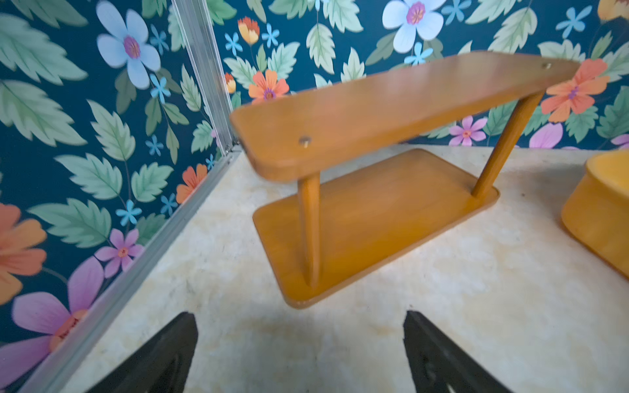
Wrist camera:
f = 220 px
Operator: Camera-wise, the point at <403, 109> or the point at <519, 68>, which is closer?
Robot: the point at <403, 109>
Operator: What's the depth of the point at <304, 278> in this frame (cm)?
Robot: roughly 21.3 centimeters
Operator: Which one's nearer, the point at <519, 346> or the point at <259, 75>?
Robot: the point at <519, 346>
